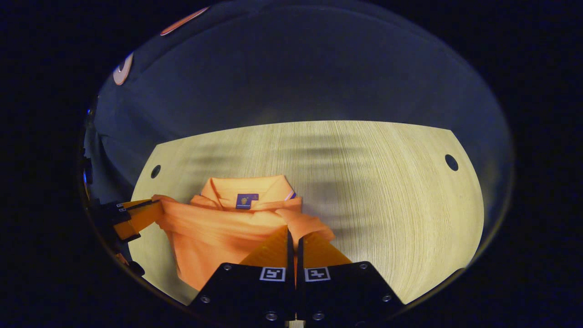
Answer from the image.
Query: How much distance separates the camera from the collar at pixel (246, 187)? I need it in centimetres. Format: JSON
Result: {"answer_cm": 26.2}
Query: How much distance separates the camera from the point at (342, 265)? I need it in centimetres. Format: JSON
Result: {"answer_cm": 6.7}
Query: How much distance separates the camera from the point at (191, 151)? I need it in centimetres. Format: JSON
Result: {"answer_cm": 35.0}
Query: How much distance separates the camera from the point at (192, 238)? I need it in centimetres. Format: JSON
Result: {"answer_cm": 19.5}
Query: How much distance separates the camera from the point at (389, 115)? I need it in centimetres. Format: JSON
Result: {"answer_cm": 29.4}
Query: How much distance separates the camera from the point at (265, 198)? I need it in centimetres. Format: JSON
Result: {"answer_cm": 24.4}
